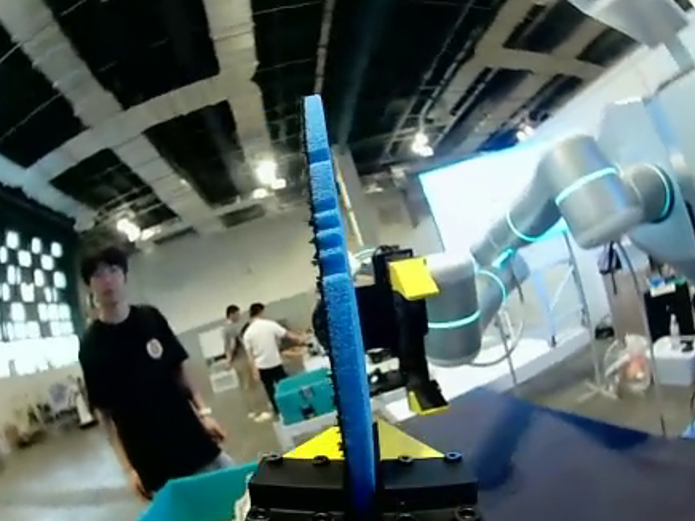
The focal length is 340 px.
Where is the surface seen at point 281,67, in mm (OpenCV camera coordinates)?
(-1118, -3209, 4895)

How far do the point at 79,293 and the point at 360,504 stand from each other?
975.9 centimetres

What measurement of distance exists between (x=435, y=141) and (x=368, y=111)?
74.65 inches

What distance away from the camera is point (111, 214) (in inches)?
266.79

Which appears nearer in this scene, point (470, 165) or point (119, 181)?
point (470, 165)

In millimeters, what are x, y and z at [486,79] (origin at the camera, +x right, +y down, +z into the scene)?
(2669, -3692, 5636)

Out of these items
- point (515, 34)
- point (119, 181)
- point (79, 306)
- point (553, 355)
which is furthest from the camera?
point (79, 306)

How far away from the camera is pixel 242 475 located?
610mm

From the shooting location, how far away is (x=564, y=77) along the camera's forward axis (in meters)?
5.326

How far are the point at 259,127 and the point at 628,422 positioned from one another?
665.8 cm

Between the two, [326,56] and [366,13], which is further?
[326,56]

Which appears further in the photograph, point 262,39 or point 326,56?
point 326,56

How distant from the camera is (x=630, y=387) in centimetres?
150.3

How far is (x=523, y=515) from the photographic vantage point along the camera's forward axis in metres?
0.358

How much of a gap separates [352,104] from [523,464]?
6501 mm

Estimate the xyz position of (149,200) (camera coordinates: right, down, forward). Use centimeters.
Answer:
(-468.0, -150.5, 693.7)

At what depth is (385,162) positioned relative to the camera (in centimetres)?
772.7

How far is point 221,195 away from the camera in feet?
24.798

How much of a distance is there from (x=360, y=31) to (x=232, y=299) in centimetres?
598.4

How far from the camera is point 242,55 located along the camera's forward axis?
4.229 m

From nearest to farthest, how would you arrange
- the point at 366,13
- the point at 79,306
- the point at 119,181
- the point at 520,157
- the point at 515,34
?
the point at 520,157
the point at 366,13
the point at 515,34
the point at 119,181
the point at 79,306

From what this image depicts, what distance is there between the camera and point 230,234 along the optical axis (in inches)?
298.65

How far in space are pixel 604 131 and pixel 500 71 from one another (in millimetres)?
6454
